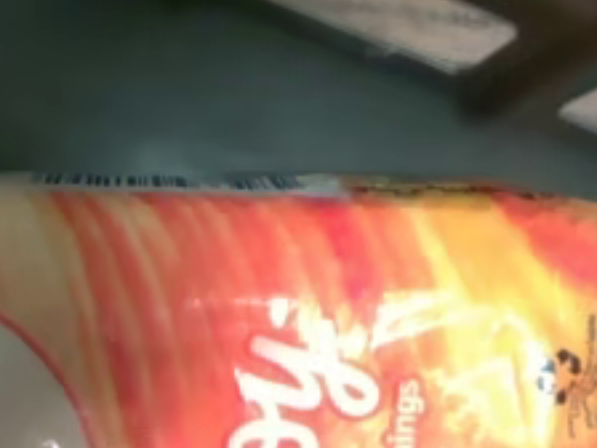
Of the two, the spot at <571, 356> and the spot at <9, 1>, the farther is the spot at <9, 1>.
The spot at <326, 446> appears at a camera distance of seven centimetres.
The z-distance from the camera to the spot at <523, 364> is seven centimetres.
